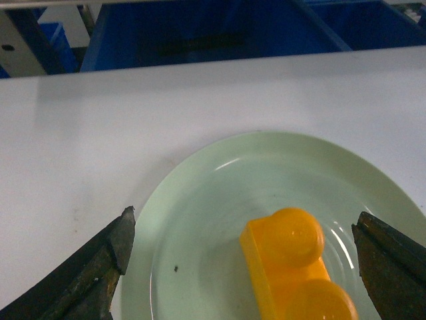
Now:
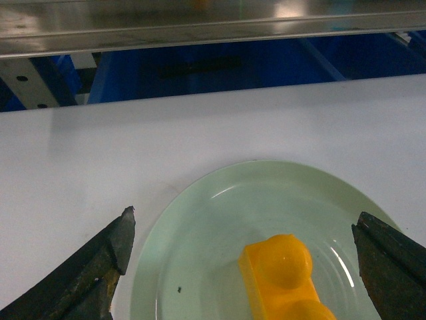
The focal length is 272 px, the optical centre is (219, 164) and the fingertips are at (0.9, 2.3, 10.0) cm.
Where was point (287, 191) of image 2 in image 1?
[293, 165]
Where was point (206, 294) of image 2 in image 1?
[205, 273]
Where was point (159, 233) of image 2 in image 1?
[154, 209]
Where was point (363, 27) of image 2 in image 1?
out of view
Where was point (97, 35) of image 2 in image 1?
out of view
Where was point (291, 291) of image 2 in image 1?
[300, 269]
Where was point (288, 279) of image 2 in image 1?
[296, 257]
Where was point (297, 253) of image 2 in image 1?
[307, 228]
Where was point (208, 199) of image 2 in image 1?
[207, 173]
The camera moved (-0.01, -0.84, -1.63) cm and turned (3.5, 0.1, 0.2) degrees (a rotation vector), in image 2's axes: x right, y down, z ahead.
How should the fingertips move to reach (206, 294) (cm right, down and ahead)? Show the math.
Match in image 1: (205, 273)
Lens distortion: small
Corrected for the turn = (205, 273) rotated by (-3.5, -0.1, -0.2) degrees = (205, 293)
Parallax in x = 205 - 206 = -1 px, too small to triangulate
Estimated depth ≈ 17.2 cm
Right of the camera = (x - centre x) × depth / focal length = (206 - 219) × 17.2 / 272 = -0.8 cm
Down from the camera = (y - centre y) × depth / focal length = (294 - 164) × 17.2 / 272 = 8.2 cm
Offset = (right, down, depth) - fingertips = (-0.8, 8.2, 17.2) - (0.9, 2.3, 10.0) = (-1.7, 5.9, 7.2) cm
Between the fingers? no
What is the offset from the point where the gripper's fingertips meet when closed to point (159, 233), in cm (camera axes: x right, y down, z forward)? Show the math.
Match in image 1: (154, 209)
Lens distortion: small
Corrected for the turn = (154, 209) rotated by (-3.5, -0.1, -0.2) degrees = (153, 227)
Parallax in x = 153 - 159 = -6 px, too small to triangulate
Estimated depth ≈ 18.1 cm
Right of the camera = (x - centre x) × depth / focal length = (159 - 219) × 18.1 / 272 = -4.0 cm
Down from the camera = (y - centre y) × depth / focal length = (233 - 164) × 18.1 / 272 = 4.6 cm
Offset = (right, down, depth) - fingertips = (-4.0, 4.6, 18.1) - (0.9, 2.3, 10.0) = (-4.9, 2.3, 8.1) cm
Between the fingers? no
